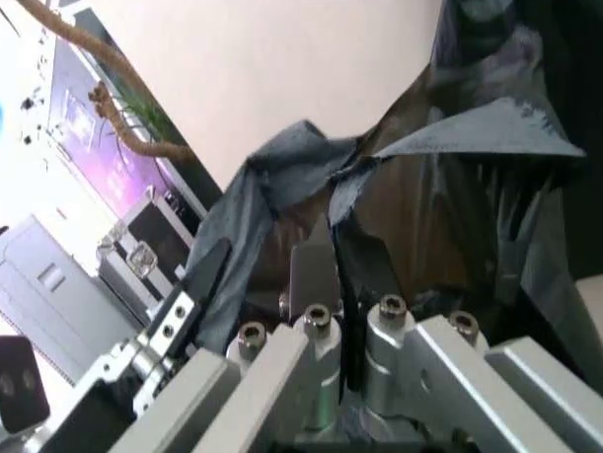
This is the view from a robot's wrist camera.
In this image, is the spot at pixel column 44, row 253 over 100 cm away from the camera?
Yes.
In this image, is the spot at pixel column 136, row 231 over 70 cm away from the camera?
Yes.
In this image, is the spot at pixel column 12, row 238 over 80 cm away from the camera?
Yes.
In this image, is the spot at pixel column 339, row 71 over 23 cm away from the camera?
Yes.
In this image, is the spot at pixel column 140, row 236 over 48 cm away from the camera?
Yes.
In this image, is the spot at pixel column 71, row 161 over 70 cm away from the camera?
Yes.
